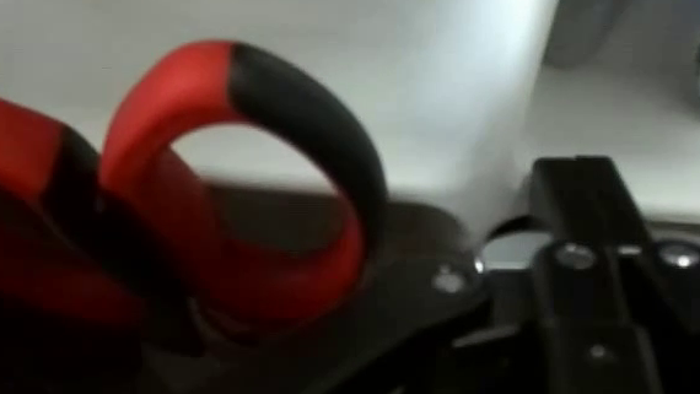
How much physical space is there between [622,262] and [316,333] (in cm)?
4.6

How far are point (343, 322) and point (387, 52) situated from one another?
7.0 cm

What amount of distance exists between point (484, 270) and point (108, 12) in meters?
0.083

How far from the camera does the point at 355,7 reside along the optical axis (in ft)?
0.545

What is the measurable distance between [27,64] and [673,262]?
10.9 cm

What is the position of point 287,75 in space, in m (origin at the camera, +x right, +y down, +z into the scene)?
(-0.008, -0.016, 0.118)

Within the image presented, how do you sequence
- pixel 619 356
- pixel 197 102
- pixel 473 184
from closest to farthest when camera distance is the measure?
1. pixel 619 356
2. pixel 197 102
3. pixel 473 184

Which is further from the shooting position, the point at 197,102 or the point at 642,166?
the point at 642,166

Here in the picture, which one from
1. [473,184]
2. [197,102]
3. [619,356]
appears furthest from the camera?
[473,184]

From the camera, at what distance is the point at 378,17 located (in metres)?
0.166

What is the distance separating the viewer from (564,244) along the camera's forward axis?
12.8cm

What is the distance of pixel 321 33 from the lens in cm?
16.7

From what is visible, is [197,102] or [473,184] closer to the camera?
[197,102]

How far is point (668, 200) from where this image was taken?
0.165 meters

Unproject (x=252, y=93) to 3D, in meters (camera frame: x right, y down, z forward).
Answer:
(-0.012, -0.013, 0.115)

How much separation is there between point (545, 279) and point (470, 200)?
4.4 cm

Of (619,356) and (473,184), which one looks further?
(473,184)

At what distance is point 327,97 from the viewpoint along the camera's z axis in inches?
4.84

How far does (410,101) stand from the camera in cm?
16.3

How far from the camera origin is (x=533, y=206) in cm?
15.3

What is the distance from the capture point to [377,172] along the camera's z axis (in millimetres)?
133

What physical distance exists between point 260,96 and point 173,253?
46mm

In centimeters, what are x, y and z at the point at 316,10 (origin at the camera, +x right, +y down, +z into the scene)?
(-0.6, -3.5, 16.7)
